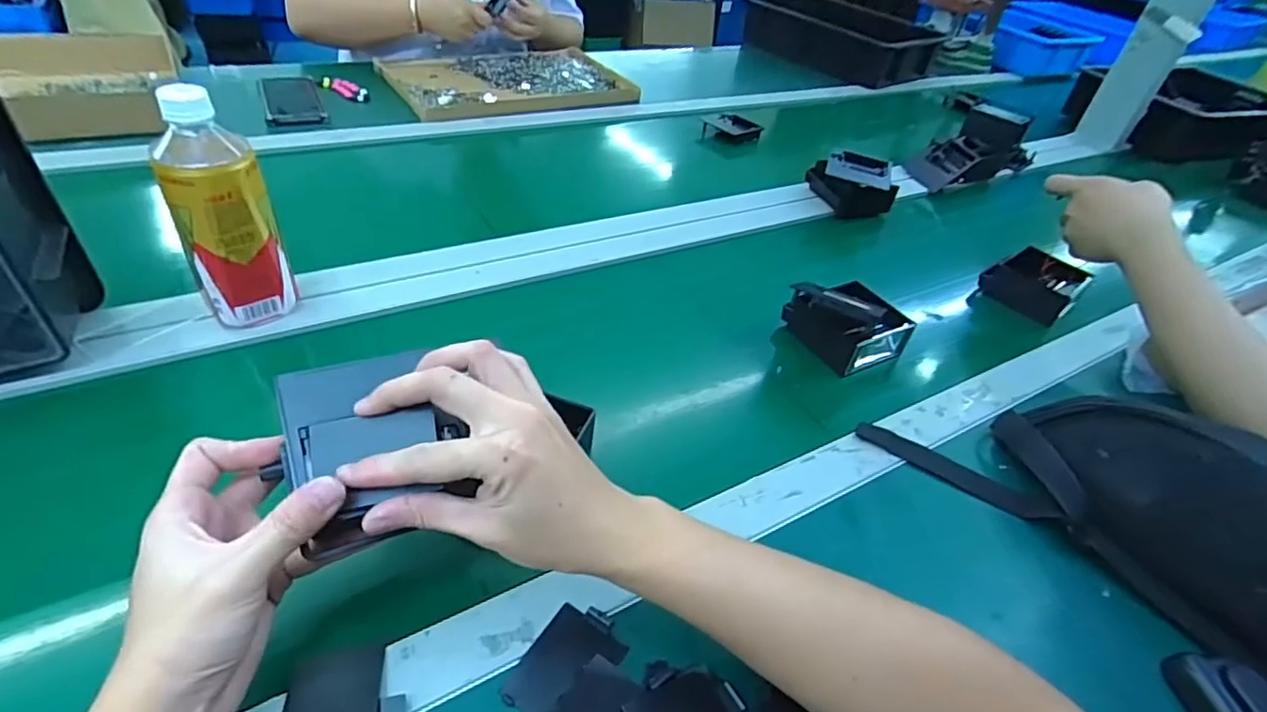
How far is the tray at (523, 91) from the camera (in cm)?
106.0
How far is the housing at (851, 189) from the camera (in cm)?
81.7
